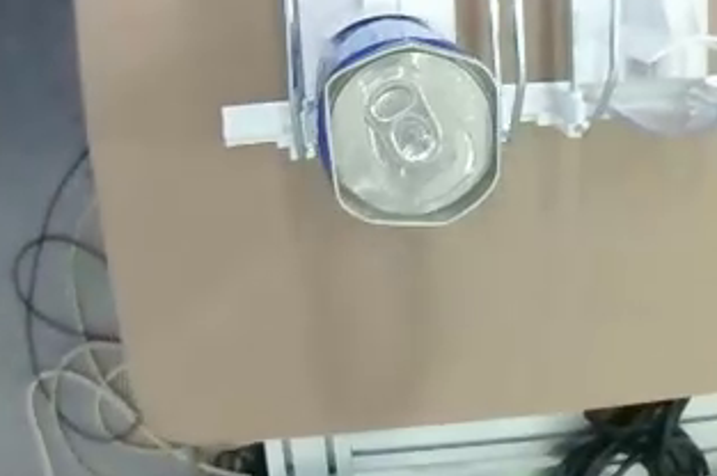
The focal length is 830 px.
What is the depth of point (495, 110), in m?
0.218
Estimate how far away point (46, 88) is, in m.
1.142
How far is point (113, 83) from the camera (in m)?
0.329
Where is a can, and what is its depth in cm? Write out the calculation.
Position in the image: (408, 104)
Opposite edges: (319, 120), (498, 120)
Size in pixels = 498 - 319 = 179 px
Physical size: about 4.8 cm
Distance from the camera = focal length * physical size / size in pixels = 830 * 4.8 / 179 = 22.3 cm
